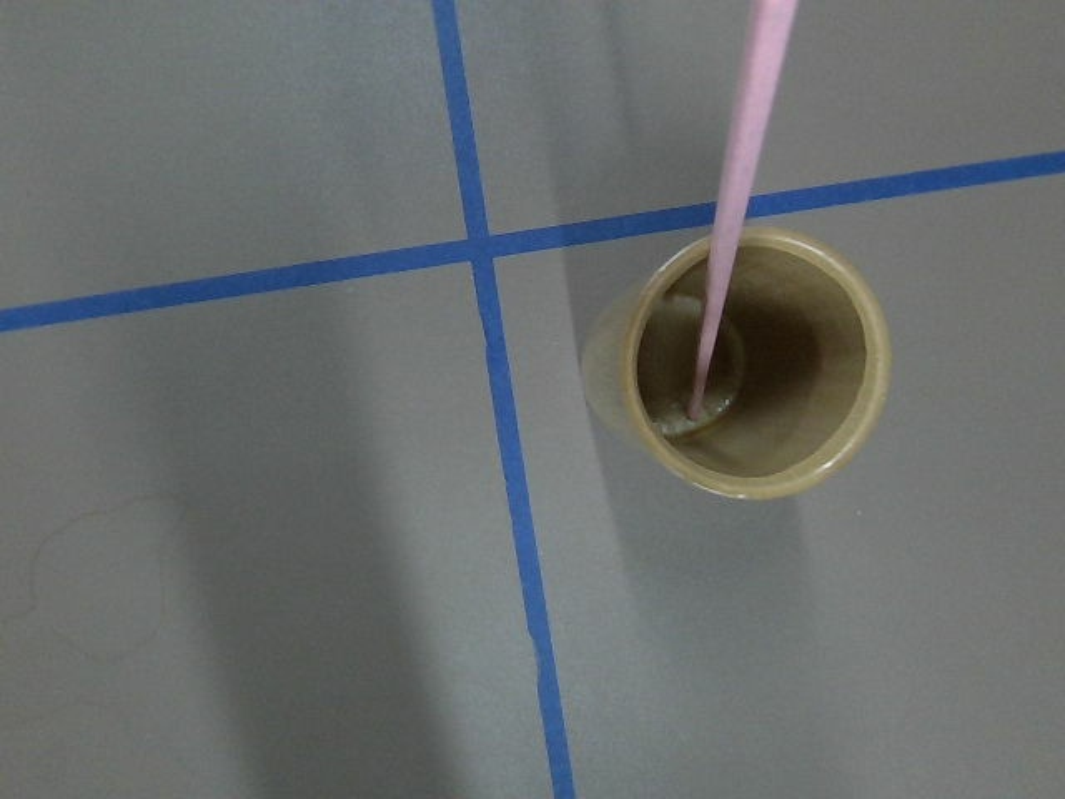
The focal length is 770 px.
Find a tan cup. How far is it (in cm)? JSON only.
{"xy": [796, 390], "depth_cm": 28.7}
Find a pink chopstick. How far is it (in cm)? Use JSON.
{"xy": [759, 107], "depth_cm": 16.8}
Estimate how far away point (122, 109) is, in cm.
34.2
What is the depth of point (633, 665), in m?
0.365
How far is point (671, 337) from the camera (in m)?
0.351
